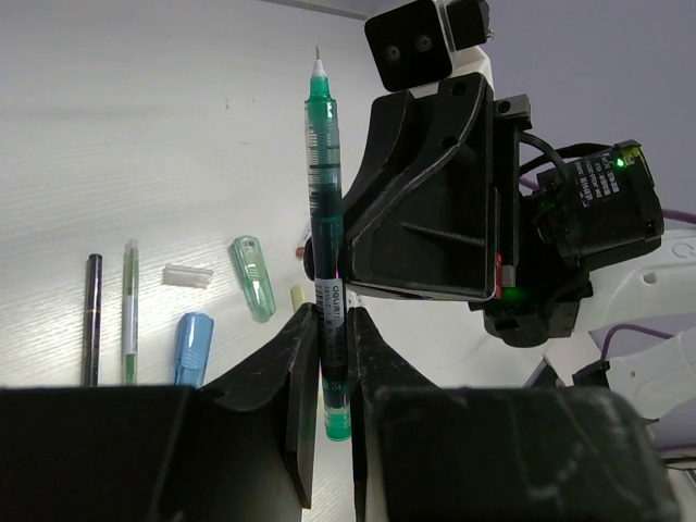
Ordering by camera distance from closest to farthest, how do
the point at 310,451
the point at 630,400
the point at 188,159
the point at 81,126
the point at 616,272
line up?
the point at 310,451 → the point at 616,272 → the point at 81,126 → the point at 188,159 → the point at 630,400

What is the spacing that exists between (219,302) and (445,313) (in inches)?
12.58

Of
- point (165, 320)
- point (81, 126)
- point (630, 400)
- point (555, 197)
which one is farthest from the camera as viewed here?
point (630, 400)

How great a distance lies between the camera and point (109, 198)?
36.9 cm

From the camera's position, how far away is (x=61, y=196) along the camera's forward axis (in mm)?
345

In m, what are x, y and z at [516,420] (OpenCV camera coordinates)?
(0.013, 0.012, 0.032)

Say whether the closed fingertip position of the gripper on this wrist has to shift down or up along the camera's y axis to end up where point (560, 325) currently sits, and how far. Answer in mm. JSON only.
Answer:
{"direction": "down", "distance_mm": 27}

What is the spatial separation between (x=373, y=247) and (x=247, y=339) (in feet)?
0.929

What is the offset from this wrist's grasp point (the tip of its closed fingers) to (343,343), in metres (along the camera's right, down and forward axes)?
(0.003, 0.007, -0.017)

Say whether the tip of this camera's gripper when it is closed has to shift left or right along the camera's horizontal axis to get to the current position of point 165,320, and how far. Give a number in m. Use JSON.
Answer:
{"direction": "left", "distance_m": 0.149}

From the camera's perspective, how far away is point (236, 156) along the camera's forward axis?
478mm

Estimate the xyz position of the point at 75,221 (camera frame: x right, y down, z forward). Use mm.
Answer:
(-225, -37, 344)

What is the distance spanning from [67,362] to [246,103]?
35.9cm

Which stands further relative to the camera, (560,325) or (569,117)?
(569,117)

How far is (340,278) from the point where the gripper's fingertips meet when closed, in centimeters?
2.1

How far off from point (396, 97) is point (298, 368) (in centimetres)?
16.3

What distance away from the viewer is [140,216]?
379 millimetres

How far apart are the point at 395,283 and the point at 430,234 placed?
3.0 centimetres

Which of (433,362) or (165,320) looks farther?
(433,362)

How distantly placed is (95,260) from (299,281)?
19.3 centimetres

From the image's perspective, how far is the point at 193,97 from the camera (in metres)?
0.478

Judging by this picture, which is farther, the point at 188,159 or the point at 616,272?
the point at 188,159

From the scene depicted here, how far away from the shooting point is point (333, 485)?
38.1cm

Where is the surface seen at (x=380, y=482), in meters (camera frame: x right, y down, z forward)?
(0.002, 0.016, 0.031)

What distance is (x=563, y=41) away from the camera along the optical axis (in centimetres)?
70.8

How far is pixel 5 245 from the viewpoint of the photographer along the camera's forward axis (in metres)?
0.307

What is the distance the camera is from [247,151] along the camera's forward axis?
1.611 ft
